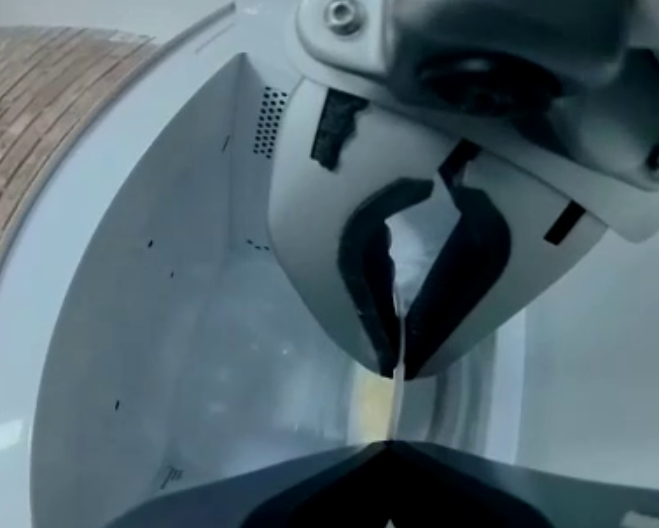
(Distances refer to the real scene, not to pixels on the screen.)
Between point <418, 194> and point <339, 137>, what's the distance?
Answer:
Around 2.7 cm, point to point.
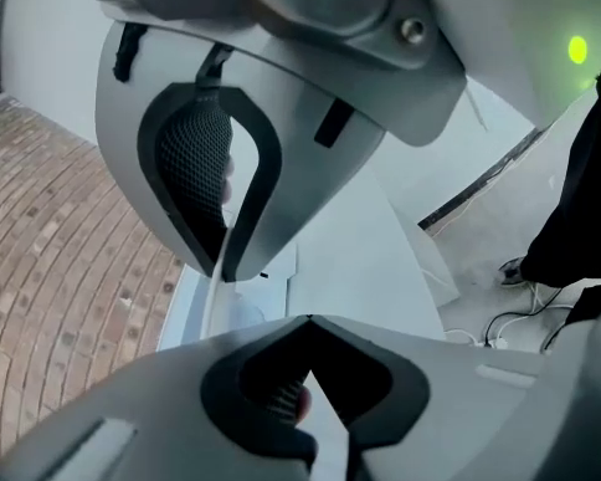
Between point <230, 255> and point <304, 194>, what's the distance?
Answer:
Around 5.7 cm, point to point.
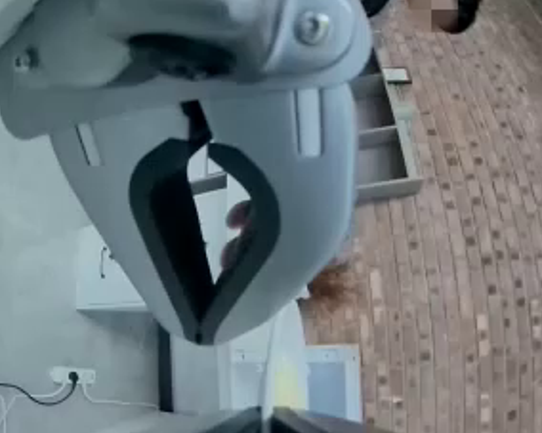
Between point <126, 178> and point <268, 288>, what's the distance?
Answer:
Around 6.5 cm, point to point.
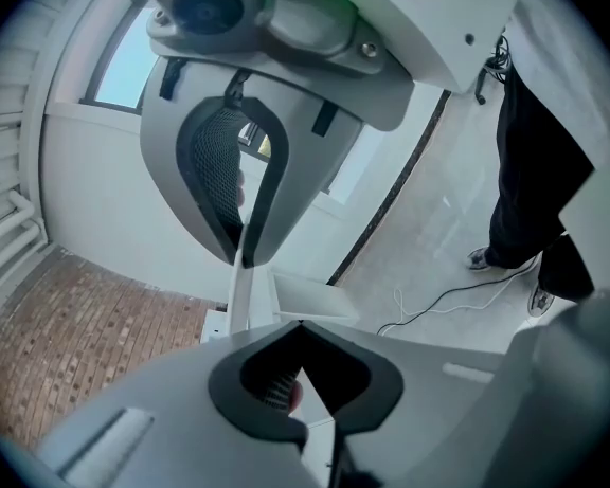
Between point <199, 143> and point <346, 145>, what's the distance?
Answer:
Around 8.1 cm, point to point.
